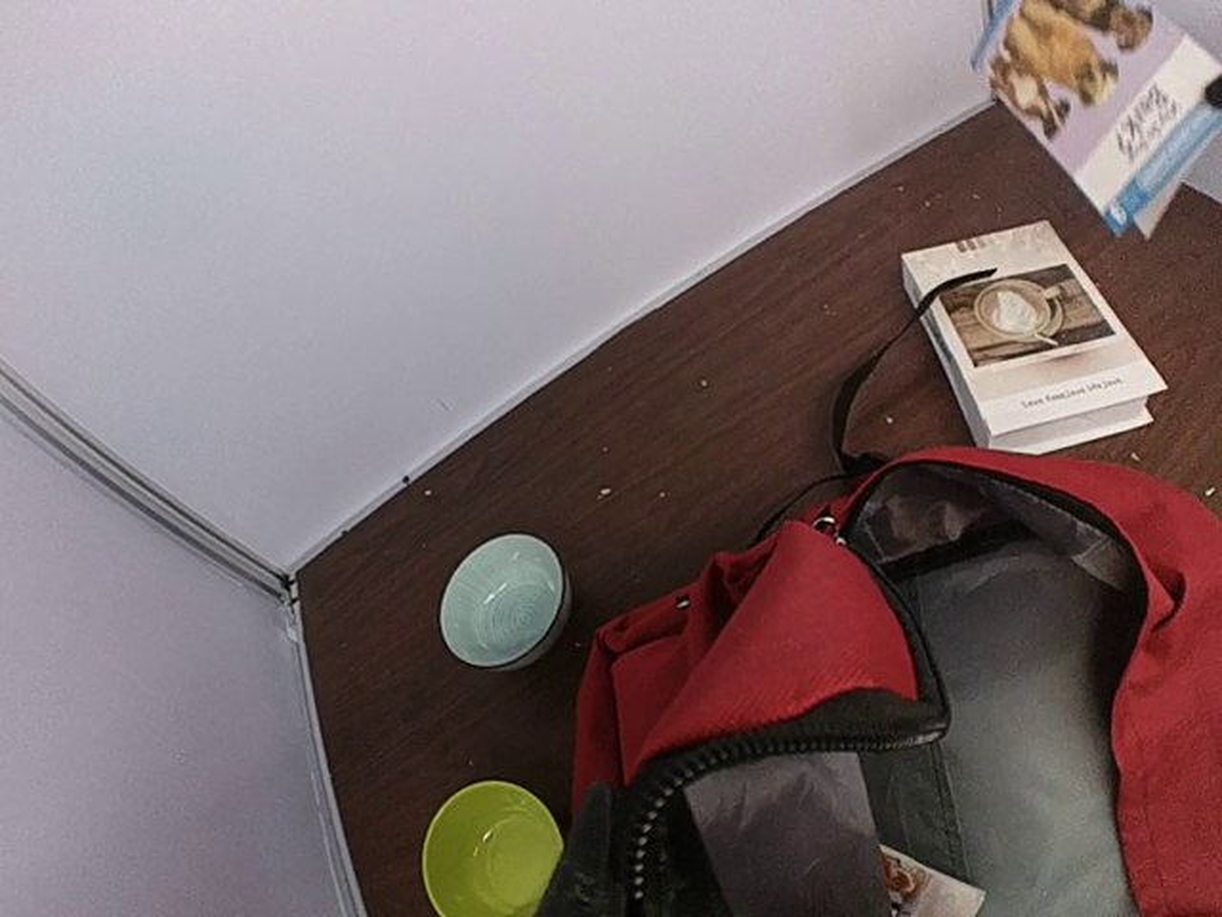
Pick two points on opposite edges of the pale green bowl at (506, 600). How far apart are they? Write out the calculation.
Physical size ≈ 11.1 cm
Opposite edges: (473, 668), (537, 540)
Size in pixels = √((537 − 473)² + (668 − 540)²) = 143 px
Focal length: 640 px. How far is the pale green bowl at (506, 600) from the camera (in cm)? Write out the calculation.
Depth = focal length × physical size ÷ size in pixels = 640 × 11.1 ÷ 143 = 49.7 cm
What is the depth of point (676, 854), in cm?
7.0
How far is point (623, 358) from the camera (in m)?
0.664
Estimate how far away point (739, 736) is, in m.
0.081
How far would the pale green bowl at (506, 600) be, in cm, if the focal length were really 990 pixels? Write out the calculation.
Depth = focal length × physical size ÷ size in pixels = 990 × 11.1 ÷ 143 = 76.8 cm
